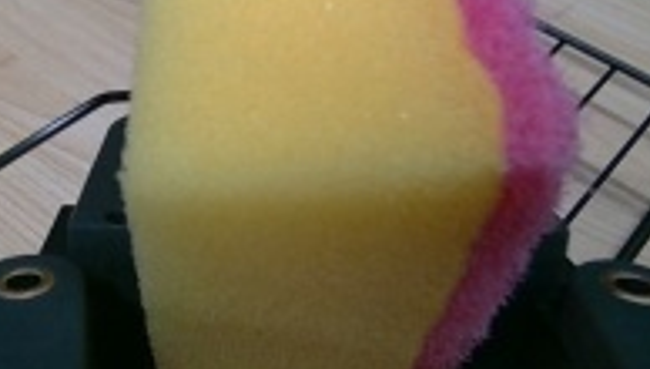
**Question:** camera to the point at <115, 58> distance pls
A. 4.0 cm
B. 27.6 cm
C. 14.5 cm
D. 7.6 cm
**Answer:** B

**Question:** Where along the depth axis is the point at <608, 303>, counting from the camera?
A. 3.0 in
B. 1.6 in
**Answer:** A

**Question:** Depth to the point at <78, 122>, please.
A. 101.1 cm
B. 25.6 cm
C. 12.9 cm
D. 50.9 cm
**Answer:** B

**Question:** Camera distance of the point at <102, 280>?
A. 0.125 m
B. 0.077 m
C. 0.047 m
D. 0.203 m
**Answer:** B

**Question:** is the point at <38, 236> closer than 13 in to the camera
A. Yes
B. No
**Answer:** A

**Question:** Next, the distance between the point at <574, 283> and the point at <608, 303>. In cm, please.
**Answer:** 0.4 cm

